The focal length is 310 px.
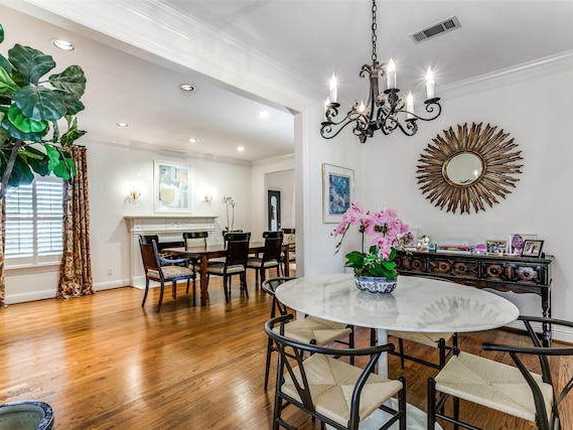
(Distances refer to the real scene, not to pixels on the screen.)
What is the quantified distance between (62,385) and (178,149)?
491 centimetres

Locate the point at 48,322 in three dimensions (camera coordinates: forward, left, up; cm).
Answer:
(364, 277, -126)

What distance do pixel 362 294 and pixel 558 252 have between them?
8.12ft

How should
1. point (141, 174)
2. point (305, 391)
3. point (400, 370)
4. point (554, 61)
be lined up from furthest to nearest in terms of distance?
point (141, 174) → point (554, 61) → point (400, 370) → point (305, 391)

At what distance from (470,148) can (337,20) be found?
2.10 meters

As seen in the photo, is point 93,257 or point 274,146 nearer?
point 93,257

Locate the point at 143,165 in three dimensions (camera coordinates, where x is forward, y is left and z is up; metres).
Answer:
(5.91, 2.71, 0.93)

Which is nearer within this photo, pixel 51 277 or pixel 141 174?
pixel 51 277

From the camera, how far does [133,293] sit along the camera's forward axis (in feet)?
16.5

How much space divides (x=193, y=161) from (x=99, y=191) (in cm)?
199

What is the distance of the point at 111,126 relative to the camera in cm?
478

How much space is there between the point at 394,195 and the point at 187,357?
3.01 metres

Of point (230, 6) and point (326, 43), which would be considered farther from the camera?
point (326, 43)

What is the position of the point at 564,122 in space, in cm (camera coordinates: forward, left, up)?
(299, -264, 88)

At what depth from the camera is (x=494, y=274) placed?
9.78ft

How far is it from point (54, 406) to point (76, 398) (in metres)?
0.12

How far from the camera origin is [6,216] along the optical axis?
4.43m

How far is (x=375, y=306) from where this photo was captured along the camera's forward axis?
156 centimetres

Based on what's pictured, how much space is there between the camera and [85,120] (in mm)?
4458

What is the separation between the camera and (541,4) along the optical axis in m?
2.22

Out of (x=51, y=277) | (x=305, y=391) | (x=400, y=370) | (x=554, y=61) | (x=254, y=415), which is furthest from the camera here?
(x=51, y=277)

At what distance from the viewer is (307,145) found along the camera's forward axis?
11.4ft

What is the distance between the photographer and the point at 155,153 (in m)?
6.08
